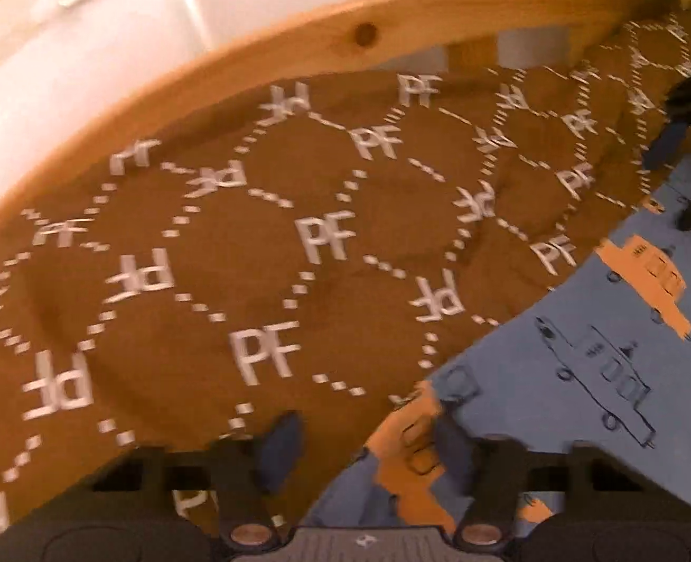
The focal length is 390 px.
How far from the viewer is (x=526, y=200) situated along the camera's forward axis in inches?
8.52

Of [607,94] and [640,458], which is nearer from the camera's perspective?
[640,458]

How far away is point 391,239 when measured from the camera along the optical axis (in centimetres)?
19.6

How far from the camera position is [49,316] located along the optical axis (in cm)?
15.3

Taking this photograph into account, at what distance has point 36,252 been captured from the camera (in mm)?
170

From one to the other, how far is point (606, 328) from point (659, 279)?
0.059m

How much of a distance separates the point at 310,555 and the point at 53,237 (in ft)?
0.718

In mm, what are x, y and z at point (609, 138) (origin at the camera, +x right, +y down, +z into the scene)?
(207, -120, 245)

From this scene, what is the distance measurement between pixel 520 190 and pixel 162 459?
0.747 ft

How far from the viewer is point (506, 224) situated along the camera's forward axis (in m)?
0.208

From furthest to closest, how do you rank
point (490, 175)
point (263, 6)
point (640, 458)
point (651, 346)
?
point (263, 6), point (490, 175), point (651, 346), point (640, 458)

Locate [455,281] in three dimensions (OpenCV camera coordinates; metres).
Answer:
(0.055, -0.001, 0.191)

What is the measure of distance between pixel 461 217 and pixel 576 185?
98 mm

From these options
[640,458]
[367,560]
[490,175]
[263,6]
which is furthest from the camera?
[263,6]

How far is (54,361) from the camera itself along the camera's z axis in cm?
14.2

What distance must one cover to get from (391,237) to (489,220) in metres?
0.060

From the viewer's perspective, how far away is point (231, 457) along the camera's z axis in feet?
0.287

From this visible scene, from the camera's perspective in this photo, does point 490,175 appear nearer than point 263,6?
Yes

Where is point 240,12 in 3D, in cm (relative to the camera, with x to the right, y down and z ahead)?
(-8.6, -21.7, 25.1)

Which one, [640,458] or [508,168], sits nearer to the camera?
[640,458]

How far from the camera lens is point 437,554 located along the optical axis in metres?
0.049

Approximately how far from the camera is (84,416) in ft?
0.435

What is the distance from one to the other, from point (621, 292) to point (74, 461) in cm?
29.1
